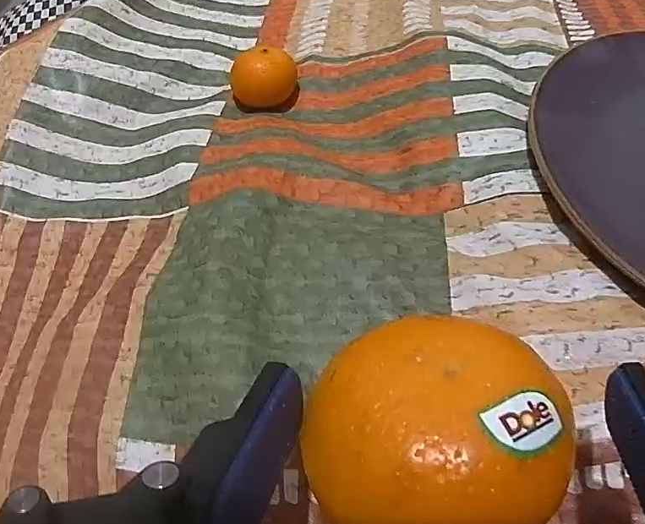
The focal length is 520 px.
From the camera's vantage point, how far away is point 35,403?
0.164 m

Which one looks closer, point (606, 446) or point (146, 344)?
point (606, 446)

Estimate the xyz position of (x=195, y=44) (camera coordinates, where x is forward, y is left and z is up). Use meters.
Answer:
(0.291, 0.083, 0.128)

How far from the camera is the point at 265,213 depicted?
198 mm

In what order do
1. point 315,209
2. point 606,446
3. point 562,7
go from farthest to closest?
1. point 562,7
2. point 315,209
3. point 606,446

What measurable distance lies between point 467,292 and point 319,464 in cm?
8.2

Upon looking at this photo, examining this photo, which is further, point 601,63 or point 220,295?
point 601,63

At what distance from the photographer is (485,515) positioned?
93 mm

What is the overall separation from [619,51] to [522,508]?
239 millimetres

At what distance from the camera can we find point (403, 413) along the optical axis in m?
0.102

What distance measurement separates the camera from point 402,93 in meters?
0.241

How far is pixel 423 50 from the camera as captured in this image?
251mm

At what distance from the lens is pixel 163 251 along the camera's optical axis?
0.645 feet

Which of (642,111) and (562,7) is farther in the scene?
(562,7)

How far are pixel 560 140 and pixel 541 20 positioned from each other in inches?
4.91

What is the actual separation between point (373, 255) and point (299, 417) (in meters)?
0.079

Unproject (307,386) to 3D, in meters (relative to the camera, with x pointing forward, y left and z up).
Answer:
(0.153, 0.006, -0.037)

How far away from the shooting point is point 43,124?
0.245 meters

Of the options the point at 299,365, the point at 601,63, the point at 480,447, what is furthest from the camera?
the point at 601,63

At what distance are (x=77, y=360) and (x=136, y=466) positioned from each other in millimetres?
49

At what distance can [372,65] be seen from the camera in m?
0.263

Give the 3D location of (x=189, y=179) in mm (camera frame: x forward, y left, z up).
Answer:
(222, 59, 35)

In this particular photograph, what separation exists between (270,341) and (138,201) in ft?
0.359
